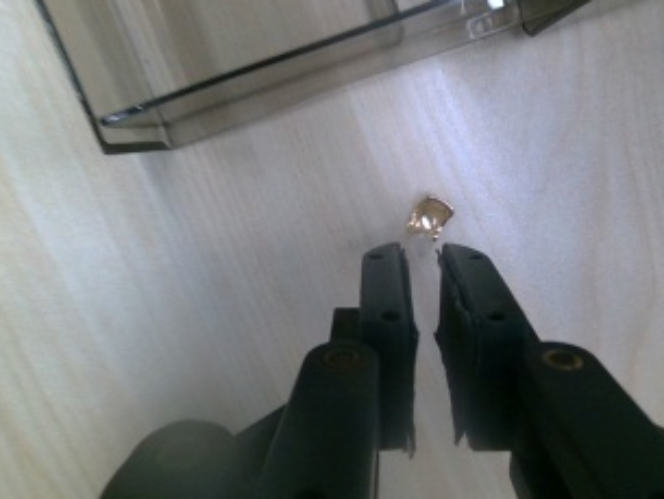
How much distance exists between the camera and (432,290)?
131 mm

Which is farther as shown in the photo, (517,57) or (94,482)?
(94,482)

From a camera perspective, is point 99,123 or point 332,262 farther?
point 332,262

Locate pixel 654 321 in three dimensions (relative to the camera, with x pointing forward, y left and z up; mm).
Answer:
(129, -94, -21)

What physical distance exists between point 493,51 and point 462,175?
1.25 inches

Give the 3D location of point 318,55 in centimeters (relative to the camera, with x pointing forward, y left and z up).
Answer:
(12.0, 0.3, 4.9)

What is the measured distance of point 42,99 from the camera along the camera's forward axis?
0.129m

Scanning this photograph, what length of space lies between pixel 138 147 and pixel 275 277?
4.8cm

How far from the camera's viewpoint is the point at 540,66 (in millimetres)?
116

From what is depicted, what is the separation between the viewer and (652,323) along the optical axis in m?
0.129

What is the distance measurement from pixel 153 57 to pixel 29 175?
47mm

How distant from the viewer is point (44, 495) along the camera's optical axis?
15.9 centimetres

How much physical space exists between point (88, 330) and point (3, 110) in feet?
0.204

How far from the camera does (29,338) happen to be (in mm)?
146

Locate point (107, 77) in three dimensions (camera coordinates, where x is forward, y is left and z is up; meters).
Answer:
(0.126, 0.056, 0.044)

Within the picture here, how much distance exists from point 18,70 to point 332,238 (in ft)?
0.293

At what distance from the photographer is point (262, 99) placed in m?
0.124

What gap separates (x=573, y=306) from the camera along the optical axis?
0.427 feet

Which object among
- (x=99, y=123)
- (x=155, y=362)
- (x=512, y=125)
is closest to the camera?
(x=99, y=123)

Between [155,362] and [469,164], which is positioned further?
[155,362]

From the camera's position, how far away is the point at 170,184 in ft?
0.430

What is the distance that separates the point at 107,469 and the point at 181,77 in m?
0.121

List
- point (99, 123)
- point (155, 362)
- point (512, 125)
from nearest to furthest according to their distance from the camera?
point (99, 123)
point (512, 125)
point (155, 362)
